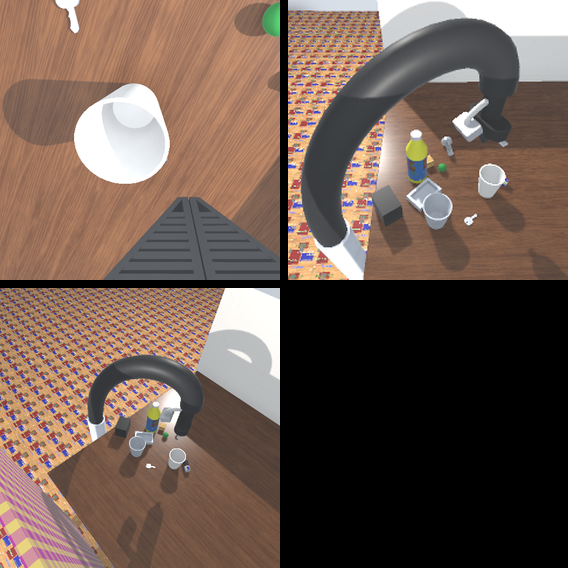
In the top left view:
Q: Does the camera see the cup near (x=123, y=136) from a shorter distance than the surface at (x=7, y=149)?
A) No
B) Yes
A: B
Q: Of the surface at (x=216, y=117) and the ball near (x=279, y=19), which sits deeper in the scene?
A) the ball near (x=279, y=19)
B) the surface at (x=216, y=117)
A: B
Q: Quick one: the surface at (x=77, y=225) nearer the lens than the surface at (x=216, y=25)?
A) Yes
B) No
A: B
